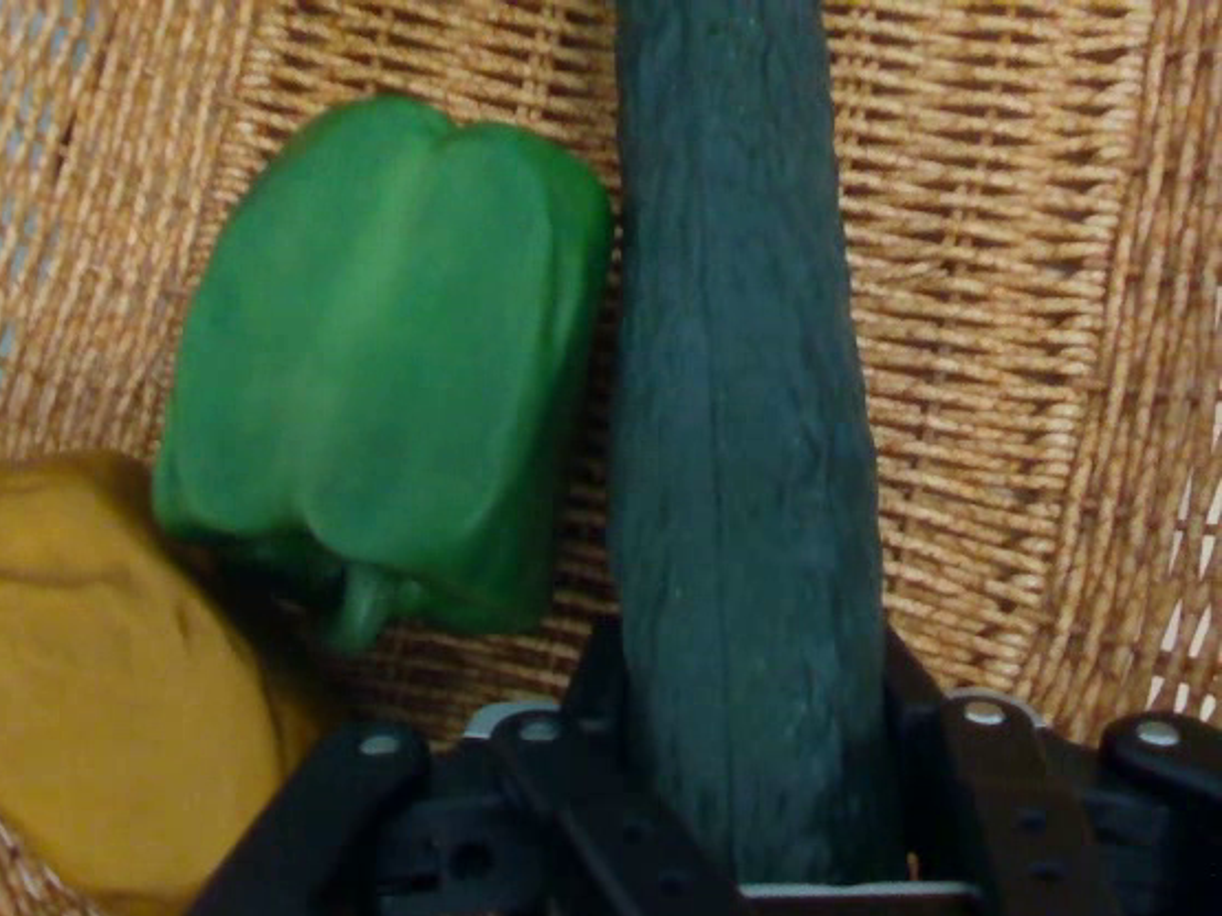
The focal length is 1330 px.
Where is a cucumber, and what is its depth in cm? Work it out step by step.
Position in the image: (745, 527)
Edge pixels: (612, 450), (869, 431)
Span in the image = √((869 - 612)² + (450 - 431)²) = 258 px
True span ≈ 3.3 cm
Depth = focal length × true span / span in the image = 1330 × 3.3 / 258 = 17.0 cm
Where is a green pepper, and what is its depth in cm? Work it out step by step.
Position in the image: (393, 318)
Edge pixels: (333, 643), (426, 105)
Span in the image = √((426 - 333)² + (643 - 105)²) = 546 px
True span ≈ 8.6 cm
Depth = focal length × true span / span in the image = 1330 × 8.6 / 546 = 20.9 cm
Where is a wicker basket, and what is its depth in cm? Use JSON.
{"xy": [29, 164], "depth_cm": 25.8}
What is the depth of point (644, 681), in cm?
16.3
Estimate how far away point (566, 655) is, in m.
0.248
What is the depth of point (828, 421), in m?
0.168
